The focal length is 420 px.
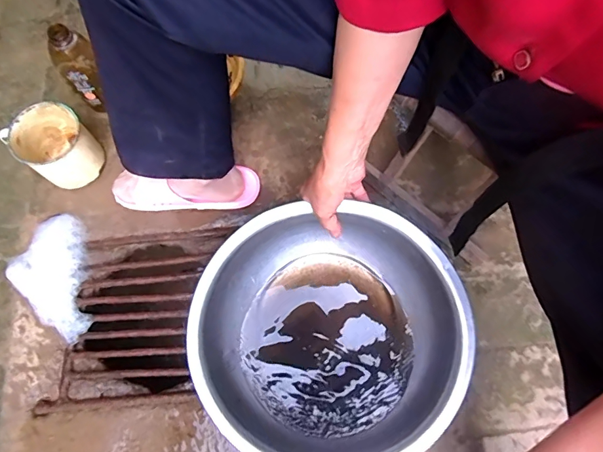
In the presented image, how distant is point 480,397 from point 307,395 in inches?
10.02

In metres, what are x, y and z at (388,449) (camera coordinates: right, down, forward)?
(0.111, 0.287, 0.541)

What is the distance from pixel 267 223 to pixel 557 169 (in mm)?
321

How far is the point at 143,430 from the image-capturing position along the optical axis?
0.61 meters

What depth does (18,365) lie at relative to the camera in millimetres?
642

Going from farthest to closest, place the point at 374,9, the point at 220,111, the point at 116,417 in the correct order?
the point at 116,417, the point at 220,111, the point at 374,9

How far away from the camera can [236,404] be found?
0.56 metres

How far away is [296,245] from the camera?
0.63m

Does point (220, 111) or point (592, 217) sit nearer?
point (592, 217)

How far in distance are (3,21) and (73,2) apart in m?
0.14

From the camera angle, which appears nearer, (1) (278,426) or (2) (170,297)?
(1) (278,426)

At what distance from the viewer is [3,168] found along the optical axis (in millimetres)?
753

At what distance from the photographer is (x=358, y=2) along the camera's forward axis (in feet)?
1.07

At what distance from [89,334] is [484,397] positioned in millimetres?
615

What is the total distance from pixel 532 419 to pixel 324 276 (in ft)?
1.18

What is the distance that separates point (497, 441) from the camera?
23.72 inches

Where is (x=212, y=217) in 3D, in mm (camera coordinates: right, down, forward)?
(-154, -14, 723)

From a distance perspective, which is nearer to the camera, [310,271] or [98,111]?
[310,271]

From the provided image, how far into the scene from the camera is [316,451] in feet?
1.82

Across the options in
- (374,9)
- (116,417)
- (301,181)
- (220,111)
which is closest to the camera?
(374,9)

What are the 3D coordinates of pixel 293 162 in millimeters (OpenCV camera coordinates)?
(-14, -113, 751)

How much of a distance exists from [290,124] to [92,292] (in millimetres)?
452

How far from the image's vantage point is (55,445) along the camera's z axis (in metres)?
0.60
